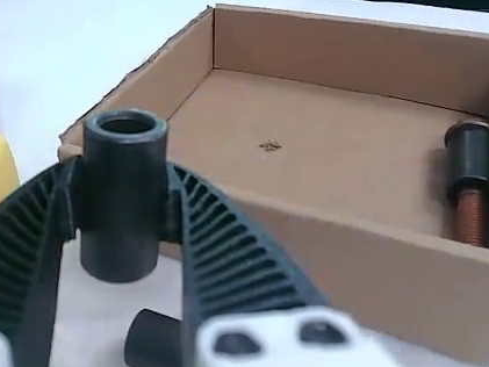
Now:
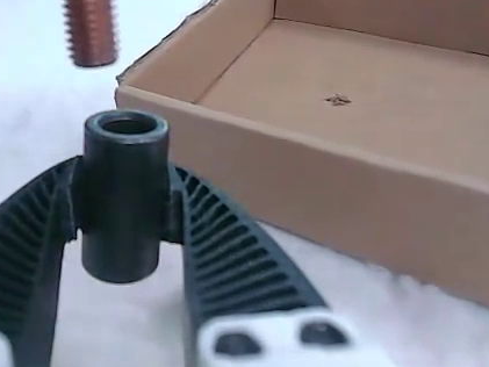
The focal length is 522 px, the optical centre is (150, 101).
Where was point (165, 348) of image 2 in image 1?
out of view
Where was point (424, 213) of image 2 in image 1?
[335, 255]
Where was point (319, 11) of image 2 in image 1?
[254, 61]
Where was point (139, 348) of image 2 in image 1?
out of view
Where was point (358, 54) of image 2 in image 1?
[289, 101]
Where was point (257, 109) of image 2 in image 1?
[196, 158]
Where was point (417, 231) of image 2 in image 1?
[331, 272]
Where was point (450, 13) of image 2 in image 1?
[367, 62]
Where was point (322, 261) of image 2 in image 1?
hidden
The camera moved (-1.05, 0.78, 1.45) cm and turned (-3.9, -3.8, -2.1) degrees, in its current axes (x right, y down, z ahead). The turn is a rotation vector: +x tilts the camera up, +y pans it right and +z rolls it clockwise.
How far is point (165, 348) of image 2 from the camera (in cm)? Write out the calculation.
In image 1: out of view, so can't triangulate
Depth by eye: about 15.1 cm
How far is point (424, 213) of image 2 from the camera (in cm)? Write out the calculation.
In image 1: (335, 255)
Lens distortion: small
Without the rotation = (335, 255) rotated by (3.9, 3.8, 2.1) degrees = (366, 228)
Disparity in x = 366 - 424 = -58 px
Pixels from centre = 366 - 150 = 216 px
Depth = (focal length * move right - pixels from centre * move ahead) / disparity = (522 * (-1.05) - 216 * 1.45) / (-58) = (-548.1 - 313.2) / (-58) = -861.3 / (-58) = 14.8 cm
